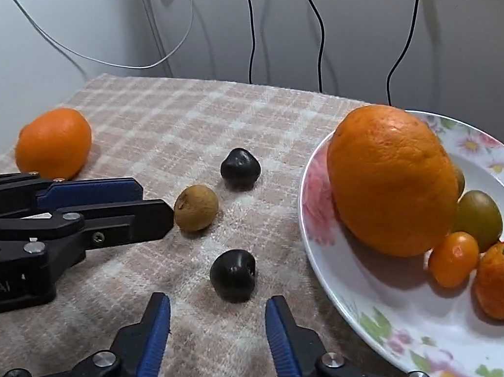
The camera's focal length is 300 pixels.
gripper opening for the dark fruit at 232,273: 1 inch.
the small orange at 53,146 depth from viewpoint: 9 inches.
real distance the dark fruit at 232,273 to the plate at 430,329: 4 inches.
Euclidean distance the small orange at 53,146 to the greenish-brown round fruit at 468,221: 11 inches.
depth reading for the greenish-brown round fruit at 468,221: 4 inches.
